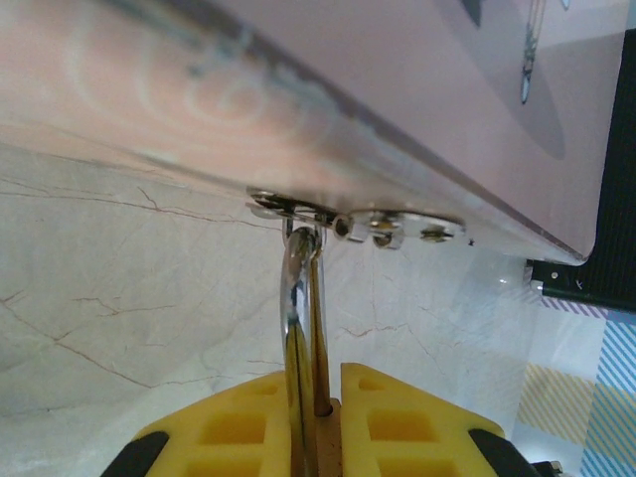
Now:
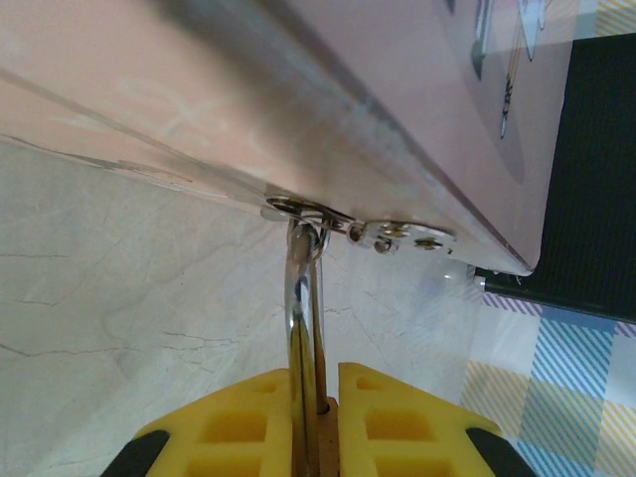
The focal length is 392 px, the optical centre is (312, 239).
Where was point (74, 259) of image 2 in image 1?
[179, 308]
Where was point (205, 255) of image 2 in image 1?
[278, 291]
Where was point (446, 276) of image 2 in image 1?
[501, 283]
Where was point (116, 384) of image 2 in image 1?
hidden
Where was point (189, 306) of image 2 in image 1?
[266, 336]
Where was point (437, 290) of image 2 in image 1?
[493, 298]
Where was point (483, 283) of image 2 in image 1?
[540, 287]
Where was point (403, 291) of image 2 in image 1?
[457, 302]
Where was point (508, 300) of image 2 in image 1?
[569, 303]
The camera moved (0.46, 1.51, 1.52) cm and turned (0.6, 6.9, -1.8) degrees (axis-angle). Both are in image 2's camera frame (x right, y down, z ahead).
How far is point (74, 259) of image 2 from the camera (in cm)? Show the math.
Same point in image 1: (179, 308)
Lens distortion: small
With the camera's turn undone = (179, 308) rotated by (-0.6, -6.9, 1.8) degrees = (121, 311)
Parallax in y = 311 - 259 = 52 px
Pixels from centre = 311 - 239 = 72 px
Depth = (focal length * move down - pixels from centre * move ahead) / parallax = (392 * 1.51 - 72 * 1.52) / 52 = (591.92 - 109.44) / 52 = 482.48 / 52 = 9.3 cm
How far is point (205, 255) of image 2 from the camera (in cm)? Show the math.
Same point in image 1: (278, 291)
Lens distortion: small
With the camera's turn undone = (278, 291) rotated by (-0.6, -6.9, 1.8) degrees = (228, 294)
Parallax in y = 294 - 255 = 39 px
Pixels from centre = 294 - 239 = 55 px
Depth = (focal length * move down - pixels from centre * move ahead) / parallax = (392 * 1.51 - 55 * 1.52) / 39 = (591.92 - 83.6) / 39 = 508.32 / 39 = 13.0 cm
